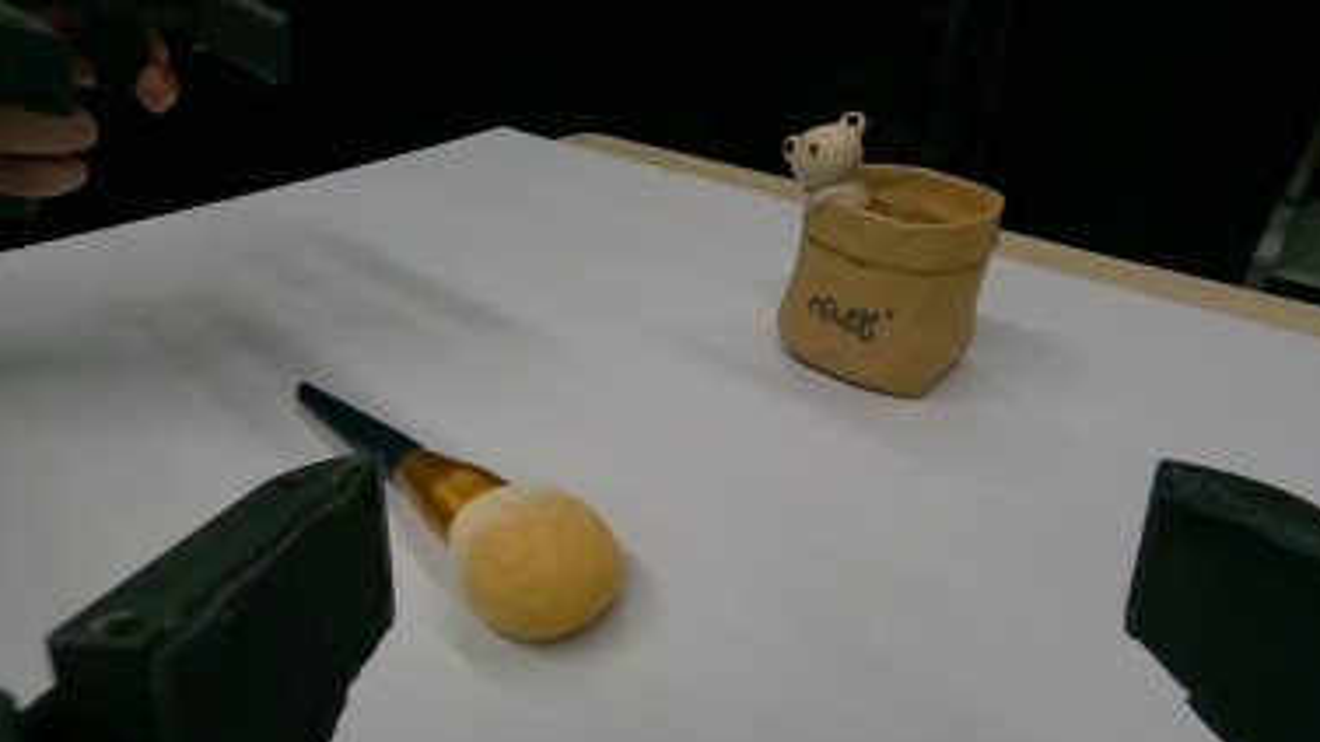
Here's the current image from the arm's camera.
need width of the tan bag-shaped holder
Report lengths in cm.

7.3 cm

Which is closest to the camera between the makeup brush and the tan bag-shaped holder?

the makeup brush

